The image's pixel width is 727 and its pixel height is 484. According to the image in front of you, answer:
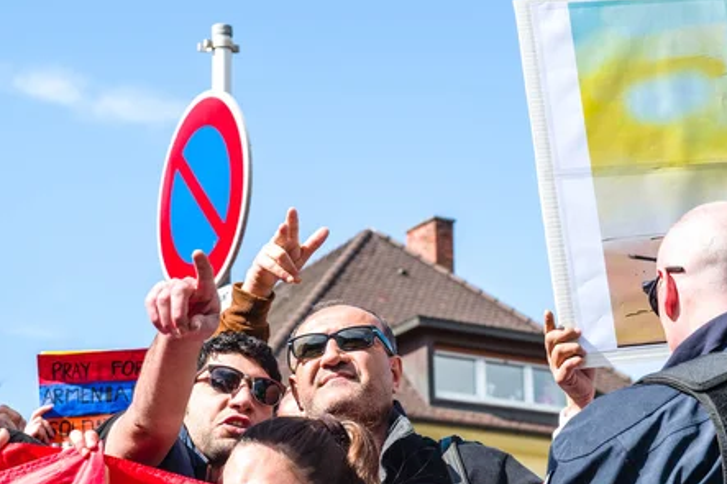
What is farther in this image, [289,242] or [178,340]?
[289,242]

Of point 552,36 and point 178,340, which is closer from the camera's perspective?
point 178,340

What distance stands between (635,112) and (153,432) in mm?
2168

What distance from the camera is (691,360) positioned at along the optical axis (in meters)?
3.60

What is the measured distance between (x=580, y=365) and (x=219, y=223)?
6.03 ft

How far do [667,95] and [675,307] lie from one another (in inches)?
66.1

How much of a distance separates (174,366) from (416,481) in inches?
44.6

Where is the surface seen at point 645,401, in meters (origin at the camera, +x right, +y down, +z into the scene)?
(0.67, 0.38, 3.51)

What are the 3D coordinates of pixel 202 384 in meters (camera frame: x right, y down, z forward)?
(-0.59, 0.52, 5.40)

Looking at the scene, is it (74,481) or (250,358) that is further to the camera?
(250,358)

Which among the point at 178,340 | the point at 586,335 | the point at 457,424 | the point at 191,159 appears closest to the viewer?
the point at 178,340

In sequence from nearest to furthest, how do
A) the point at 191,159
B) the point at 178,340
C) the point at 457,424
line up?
the point at 178,340 < the point at 191,159 < the point at 457,424

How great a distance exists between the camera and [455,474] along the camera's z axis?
4.94 metres

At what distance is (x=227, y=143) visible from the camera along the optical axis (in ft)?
20.3

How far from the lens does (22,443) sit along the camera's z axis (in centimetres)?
441

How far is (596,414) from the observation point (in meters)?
3.53

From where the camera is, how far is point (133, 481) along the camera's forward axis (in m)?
4.31

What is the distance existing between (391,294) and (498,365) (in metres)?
2.88

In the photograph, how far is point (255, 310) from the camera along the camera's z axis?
18.3 ft

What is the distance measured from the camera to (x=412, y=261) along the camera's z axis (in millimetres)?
35434

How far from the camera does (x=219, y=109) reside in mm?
6335

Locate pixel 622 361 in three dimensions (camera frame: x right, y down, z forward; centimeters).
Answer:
(88, 41, 504)

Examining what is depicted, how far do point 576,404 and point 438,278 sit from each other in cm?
3013
